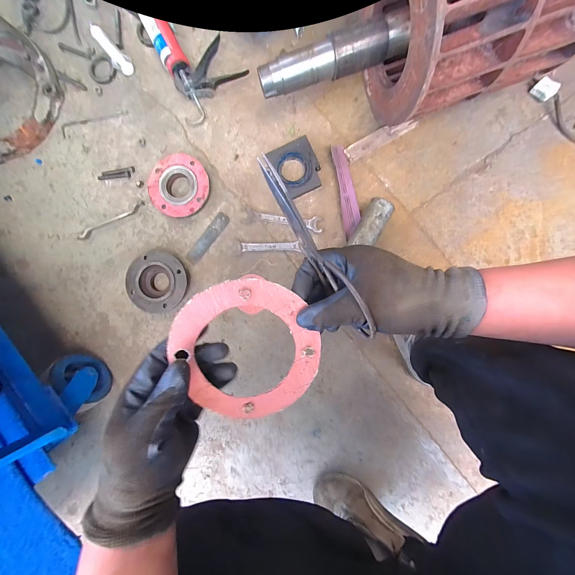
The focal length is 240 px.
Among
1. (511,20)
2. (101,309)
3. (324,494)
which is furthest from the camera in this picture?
(101,309)

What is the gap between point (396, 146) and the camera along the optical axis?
60.5cm

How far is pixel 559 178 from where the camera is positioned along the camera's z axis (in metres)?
0.580

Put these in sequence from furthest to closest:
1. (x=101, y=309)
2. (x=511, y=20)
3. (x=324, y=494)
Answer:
1. (x=101, y=309)
2. (x=324, y=494)
3. (x=511, y=20)

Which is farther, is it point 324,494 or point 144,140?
point 144,140

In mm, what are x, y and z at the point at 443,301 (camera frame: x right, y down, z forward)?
(131, 12, 203)

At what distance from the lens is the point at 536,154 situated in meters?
0.581

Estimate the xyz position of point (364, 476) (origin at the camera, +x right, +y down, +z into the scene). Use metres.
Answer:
(0.191, 0.470, 0.604)

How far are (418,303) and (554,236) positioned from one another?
2.173 ft

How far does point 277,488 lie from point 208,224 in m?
0.698

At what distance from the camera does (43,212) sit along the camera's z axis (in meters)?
0.661

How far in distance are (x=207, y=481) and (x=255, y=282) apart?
0.662 m

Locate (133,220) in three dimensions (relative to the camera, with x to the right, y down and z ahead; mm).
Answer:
(-408, -179, 644)

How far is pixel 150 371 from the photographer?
236 mm

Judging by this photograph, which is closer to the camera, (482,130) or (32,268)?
(482,130)

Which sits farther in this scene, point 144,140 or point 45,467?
point 144,140

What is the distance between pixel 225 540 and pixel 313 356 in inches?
12.05

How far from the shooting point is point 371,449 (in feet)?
1.979

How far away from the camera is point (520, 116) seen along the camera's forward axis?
1.921 ft

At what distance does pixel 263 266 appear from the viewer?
62.7 centimetres

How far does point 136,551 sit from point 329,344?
0.472 metres

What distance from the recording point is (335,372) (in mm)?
611

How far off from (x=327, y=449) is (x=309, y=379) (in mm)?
468
